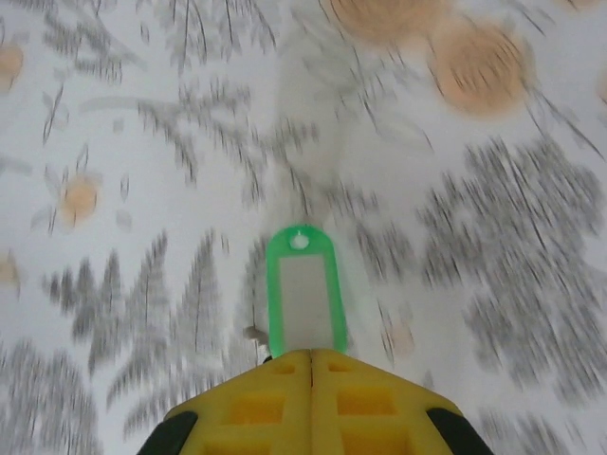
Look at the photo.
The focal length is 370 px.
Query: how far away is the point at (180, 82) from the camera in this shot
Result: 13 cm
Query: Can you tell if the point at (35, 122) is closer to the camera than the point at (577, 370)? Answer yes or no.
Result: no
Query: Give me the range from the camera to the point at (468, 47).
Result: 12 cm
